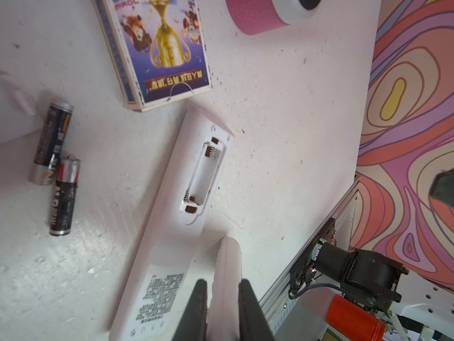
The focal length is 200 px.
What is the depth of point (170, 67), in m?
0.128
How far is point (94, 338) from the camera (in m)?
0.155
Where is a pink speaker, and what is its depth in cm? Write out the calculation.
Pixel: (256, 15)
Edge pixels: (231, 17), (309, 17)
Size in the image = 309 - 231 = 78 px
Actual size: about 6.2 cm
Distance = focal length * actual size / size in the image = 200 * 6.2 / 78 = 15.9 cm
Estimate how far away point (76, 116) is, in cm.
11.6
